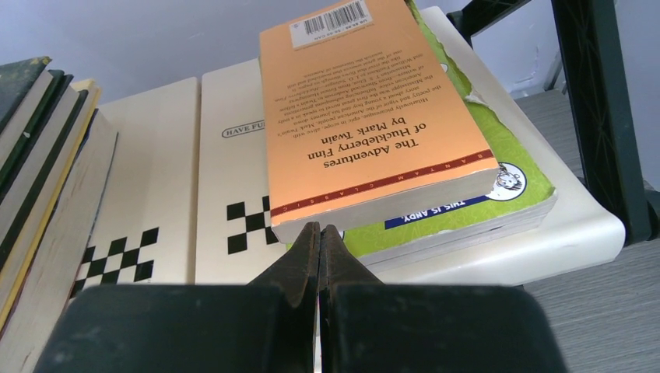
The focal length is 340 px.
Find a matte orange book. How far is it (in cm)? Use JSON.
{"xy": [381, 155], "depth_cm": 16.2}
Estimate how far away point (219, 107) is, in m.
0.28
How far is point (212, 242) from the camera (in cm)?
20.9
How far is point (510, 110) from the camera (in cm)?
21.8
